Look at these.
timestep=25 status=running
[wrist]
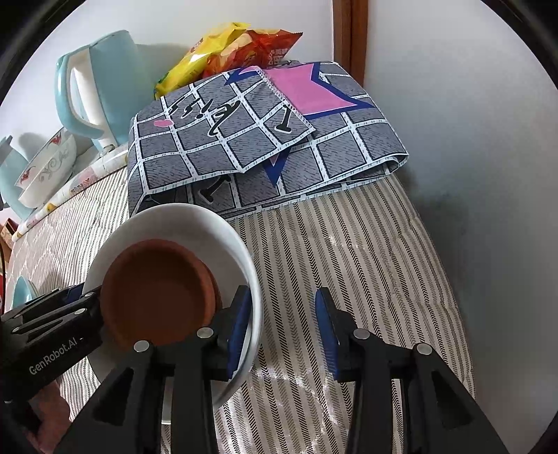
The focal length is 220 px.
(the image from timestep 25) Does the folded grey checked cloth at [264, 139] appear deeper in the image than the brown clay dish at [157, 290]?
Yes
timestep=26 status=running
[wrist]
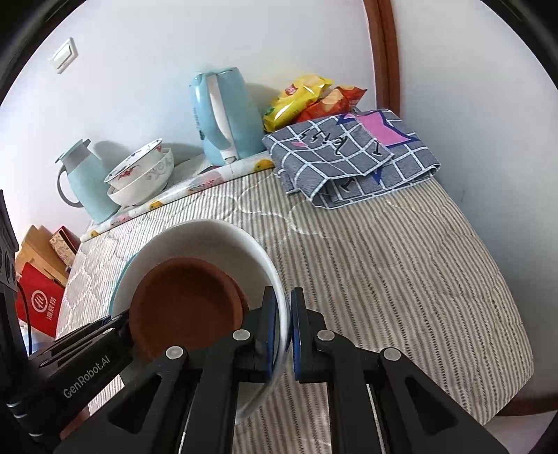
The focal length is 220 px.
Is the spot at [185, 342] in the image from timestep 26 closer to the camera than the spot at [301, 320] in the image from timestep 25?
Yes
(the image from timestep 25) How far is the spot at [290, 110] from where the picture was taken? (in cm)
17.6 centimeters
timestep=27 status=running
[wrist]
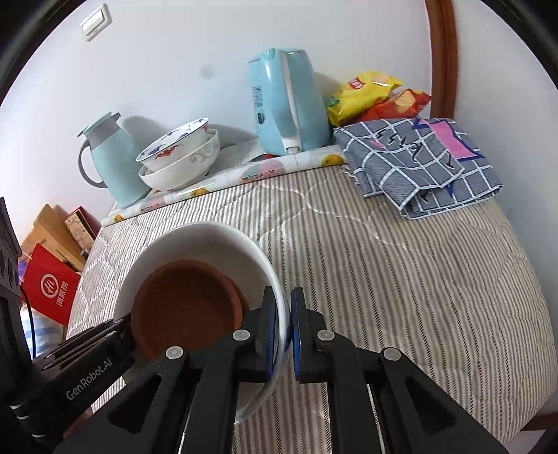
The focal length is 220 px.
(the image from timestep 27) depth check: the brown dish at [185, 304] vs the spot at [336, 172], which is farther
The spot at [336, 172]
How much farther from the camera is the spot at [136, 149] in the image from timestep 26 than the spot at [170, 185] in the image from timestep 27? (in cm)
10.3 centimeters
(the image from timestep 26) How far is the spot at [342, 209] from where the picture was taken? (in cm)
30.1 centimeters
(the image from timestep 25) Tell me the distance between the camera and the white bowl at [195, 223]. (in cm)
11.6 centimeters
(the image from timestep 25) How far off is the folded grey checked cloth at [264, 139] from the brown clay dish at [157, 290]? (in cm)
14.8 centimeters
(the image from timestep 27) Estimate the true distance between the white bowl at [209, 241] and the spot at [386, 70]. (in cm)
56.1 centimeters
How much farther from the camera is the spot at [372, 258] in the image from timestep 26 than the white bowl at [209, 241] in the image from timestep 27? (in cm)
11.3 centimeters
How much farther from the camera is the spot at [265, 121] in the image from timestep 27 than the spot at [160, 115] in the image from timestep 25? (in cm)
15.6 centimeters
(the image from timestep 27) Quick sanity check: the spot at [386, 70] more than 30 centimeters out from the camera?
Yes
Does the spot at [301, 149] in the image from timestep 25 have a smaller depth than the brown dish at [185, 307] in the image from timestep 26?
No
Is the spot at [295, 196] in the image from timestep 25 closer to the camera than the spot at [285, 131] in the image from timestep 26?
Yes
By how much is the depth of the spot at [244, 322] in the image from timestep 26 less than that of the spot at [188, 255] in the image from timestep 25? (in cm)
2.5 centimeters
